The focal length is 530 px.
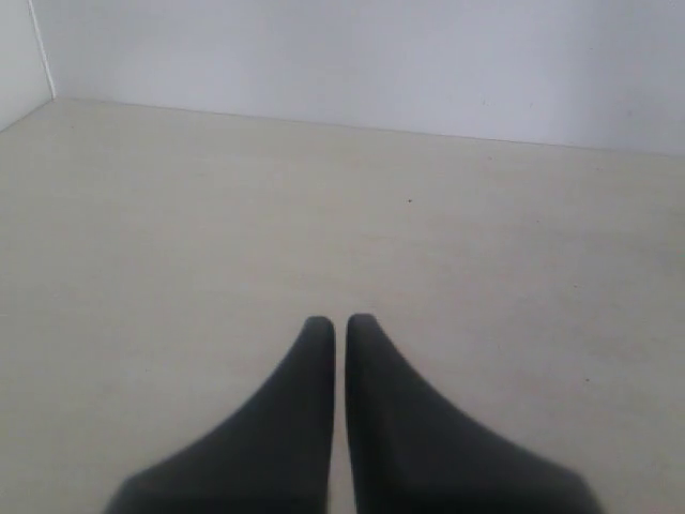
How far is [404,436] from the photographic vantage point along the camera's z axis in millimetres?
68

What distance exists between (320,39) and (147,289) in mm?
356

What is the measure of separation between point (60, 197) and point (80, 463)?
28.2 cm

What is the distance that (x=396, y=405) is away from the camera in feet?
0.255

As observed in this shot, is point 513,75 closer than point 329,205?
No

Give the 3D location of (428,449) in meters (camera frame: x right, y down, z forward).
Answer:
(0.011, 0.026, 0.064)

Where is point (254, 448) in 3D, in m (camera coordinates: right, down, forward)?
(-0.010, 0.026, 0.064)

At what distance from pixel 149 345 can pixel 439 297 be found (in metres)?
0.213

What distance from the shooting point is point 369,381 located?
0.086m

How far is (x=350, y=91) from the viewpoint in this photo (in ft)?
2.078

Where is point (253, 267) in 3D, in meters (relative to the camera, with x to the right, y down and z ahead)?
(-0.070, 0.027, 0.423)

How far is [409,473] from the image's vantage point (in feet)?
0.188

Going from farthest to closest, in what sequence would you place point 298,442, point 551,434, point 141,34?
point 141,34 > point 551,434 > point 298,442

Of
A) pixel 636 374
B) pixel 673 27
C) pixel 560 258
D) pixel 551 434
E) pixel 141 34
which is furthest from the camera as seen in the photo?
pixel 141 34

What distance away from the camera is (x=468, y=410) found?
324 millimetres

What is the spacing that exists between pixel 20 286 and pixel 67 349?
80 mm

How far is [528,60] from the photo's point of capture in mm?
588

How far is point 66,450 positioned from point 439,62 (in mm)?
512

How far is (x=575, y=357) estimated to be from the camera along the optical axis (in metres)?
0.370

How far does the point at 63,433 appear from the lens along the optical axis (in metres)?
0.293

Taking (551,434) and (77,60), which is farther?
(77,60)

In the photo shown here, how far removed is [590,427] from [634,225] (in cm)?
27.2

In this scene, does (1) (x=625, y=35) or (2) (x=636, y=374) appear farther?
(1) (x=625, y=35)
